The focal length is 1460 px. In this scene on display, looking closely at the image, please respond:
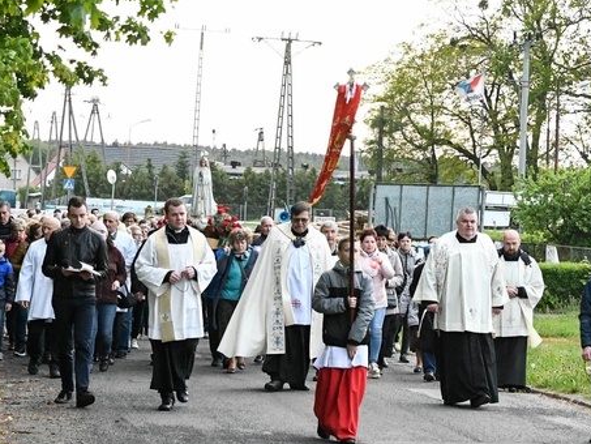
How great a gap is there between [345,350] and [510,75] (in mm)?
43523

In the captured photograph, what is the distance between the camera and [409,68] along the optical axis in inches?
2746

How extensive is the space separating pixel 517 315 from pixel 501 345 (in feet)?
1.34

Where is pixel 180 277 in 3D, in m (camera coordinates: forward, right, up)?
(13.89, -1.09, -0.53)

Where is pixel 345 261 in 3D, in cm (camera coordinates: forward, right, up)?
(1210, 41, -33)

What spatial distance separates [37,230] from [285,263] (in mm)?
3990

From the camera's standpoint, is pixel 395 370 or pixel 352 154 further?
pixel 395 370

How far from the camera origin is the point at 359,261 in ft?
40.9

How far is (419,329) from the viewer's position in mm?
17969

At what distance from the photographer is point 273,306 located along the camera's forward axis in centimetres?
1598

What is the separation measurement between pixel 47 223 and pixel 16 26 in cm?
300

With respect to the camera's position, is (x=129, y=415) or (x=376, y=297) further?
(x=376, y=297)

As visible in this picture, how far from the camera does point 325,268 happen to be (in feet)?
52.4

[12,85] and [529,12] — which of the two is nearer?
[12,85]

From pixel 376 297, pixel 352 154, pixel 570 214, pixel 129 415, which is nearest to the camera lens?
pixel 352 154

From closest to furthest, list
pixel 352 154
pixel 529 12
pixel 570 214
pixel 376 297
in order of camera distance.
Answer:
pixel 352 154, pixel 376 297, pixel 570 214, pixel 529 12

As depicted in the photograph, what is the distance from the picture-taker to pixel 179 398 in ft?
46.0

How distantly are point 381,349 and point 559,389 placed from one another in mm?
3180

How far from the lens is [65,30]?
1794 centimetres

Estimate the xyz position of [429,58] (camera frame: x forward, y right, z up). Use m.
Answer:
(68.59, 6.32, 7.71)

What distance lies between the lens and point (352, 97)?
1150 centimetres

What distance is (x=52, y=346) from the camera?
17.3m

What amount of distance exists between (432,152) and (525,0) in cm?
1747
